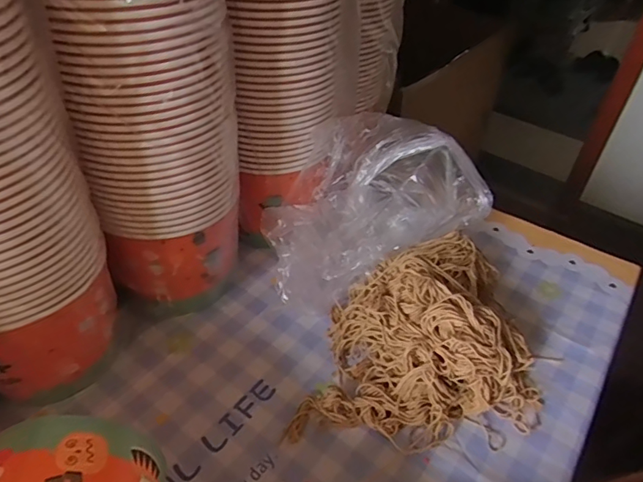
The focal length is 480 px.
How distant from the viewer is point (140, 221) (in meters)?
0.455

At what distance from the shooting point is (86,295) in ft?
1.414

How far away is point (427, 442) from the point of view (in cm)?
45.8

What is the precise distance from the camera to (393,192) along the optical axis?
1.949 feet

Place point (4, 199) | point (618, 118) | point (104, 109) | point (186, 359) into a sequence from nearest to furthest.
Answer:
point (4, 199) < point (104, 109) < point (186, 359) < point (618, 118)

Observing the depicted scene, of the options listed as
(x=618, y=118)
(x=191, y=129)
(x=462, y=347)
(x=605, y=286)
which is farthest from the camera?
(x=618, y=118)

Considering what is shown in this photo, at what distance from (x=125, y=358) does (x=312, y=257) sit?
0.756 ft

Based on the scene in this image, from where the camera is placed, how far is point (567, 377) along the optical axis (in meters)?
0.536

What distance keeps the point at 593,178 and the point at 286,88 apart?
1.904m

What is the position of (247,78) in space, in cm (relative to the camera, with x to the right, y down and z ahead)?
(-7.4, -16.3, 48.4)

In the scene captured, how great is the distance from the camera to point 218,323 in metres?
0.567

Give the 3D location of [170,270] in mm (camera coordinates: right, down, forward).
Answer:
(-162, 32, 519)

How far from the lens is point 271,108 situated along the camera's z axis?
20.26 inches

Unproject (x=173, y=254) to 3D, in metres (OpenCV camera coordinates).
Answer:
(-0.153, 0.014, 0.501)

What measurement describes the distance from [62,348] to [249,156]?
0.887ft

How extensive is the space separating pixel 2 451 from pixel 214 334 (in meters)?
0.257

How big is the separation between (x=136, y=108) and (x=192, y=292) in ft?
0.785

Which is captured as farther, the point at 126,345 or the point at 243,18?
the point at 126,345

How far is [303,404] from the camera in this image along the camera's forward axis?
47.8cm

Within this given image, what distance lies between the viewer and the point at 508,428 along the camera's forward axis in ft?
1.573

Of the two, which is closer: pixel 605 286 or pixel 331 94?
pixel 331 94

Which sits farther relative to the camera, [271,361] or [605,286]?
[605,286]

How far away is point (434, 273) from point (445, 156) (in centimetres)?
14.3
